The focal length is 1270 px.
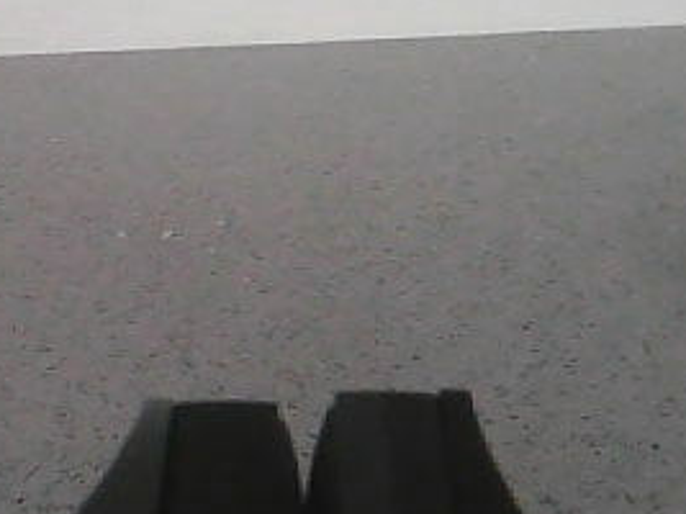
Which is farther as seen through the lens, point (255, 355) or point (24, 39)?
point (24, 39)

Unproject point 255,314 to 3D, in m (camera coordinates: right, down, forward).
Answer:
(-0.029, 0.019, 0.416)

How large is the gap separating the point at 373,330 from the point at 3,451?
4.72 inches

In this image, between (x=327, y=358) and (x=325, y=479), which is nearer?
(x=325, y=479)

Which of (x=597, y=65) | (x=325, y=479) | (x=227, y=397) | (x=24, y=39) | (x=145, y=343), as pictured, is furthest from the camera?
(x=24, y=39)

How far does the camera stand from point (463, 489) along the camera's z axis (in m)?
0.10

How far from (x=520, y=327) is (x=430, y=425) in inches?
11.60

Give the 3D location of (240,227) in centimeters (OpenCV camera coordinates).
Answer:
(-3.9, -1.1, 48.1)

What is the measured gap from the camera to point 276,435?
0.356 ft

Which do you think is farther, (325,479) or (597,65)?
(597,65)

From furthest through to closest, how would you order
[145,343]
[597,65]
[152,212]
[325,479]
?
[597,65] → [152,212] → [145,343] → [325,479]

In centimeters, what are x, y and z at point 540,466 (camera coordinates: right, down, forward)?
(5.1, 5.4, 33.6)

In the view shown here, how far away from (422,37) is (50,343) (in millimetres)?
371

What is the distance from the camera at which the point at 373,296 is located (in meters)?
0.42

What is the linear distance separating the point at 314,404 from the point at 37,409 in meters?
0.08

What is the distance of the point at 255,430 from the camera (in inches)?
4.27

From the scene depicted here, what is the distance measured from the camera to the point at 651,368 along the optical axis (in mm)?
378

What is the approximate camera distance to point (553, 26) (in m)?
0.71

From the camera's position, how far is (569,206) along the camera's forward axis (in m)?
0.49

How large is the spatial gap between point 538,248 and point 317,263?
79mm

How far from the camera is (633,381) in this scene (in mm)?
372

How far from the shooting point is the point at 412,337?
39.8cm

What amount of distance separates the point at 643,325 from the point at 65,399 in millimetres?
178
